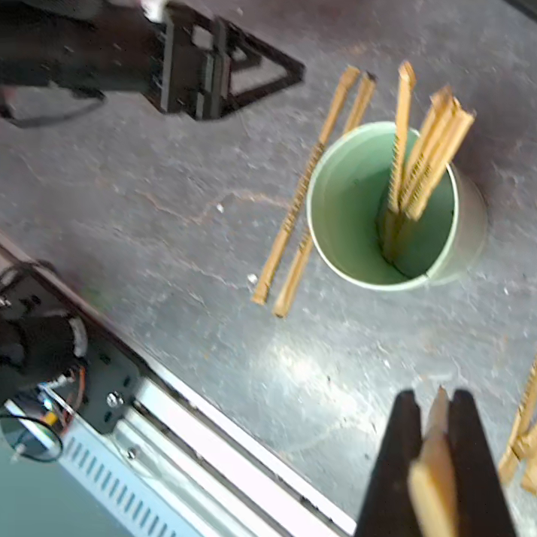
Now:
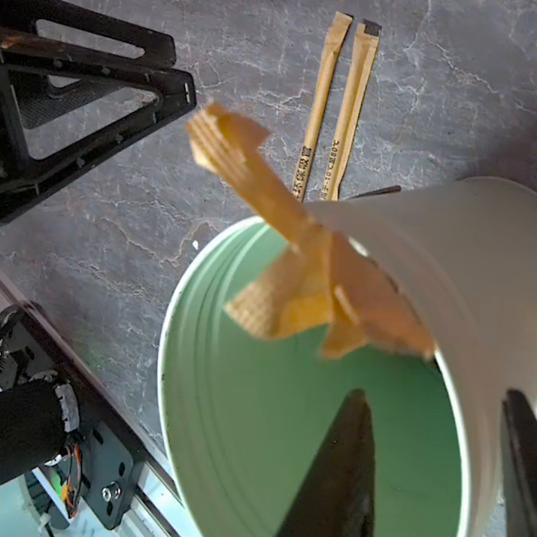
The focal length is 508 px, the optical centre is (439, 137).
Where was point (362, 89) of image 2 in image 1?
[362, 111]
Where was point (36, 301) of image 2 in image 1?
[45, 260]
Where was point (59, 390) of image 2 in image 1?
[73, 322]
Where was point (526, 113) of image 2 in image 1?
hidden
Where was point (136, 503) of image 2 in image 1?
[131, 413]
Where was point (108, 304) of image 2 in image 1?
[128, 256]
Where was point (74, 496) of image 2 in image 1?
[67, 415]
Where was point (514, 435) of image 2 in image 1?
on the gripper
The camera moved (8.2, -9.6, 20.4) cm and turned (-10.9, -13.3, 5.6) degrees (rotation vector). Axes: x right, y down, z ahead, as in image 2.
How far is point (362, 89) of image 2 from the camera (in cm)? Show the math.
In image 1: (362, 111)
Lens distortion: small
Without the rotation = (362, 111) rotated by (10.9, 13.3, -5.6) degrees = (473, 14)
Parallax in x = 473 - 362 = 111 px
Pixels from centre = 473 - 439 = 34 px
Depth = (focal length * move right - pixels from centre * move ahead) / parallax = (508 * 8.2 - 34 * 20.4) / 111 = (4165.6 - 693.6) / 111 = 3472 / 111 = 31.3 cm
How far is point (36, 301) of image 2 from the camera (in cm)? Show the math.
In image 1: (45, 260)
Lens distortion: small, but non-square pixels can throw off triangulation
Depth by eye ≈ 46.6 cm
